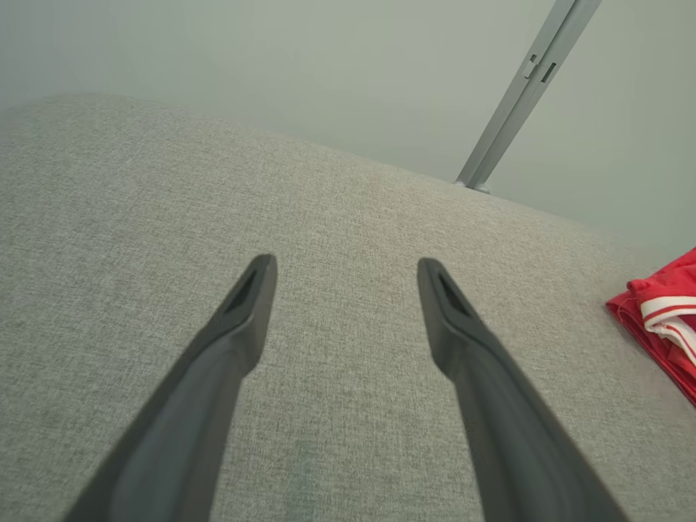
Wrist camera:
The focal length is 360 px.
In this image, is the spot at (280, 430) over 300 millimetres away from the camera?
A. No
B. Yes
A
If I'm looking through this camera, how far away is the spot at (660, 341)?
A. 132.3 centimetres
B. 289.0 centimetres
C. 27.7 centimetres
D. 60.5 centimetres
C
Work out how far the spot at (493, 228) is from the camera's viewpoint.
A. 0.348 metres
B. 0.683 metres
A
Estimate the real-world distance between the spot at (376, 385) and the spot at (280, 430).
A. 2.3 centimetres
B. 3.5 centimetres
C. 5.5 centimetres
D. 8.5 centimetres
C
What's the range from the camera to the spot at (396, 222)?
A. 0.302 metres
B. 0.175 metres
A
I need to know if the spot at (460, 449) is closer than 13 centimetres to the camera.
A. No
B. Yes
A
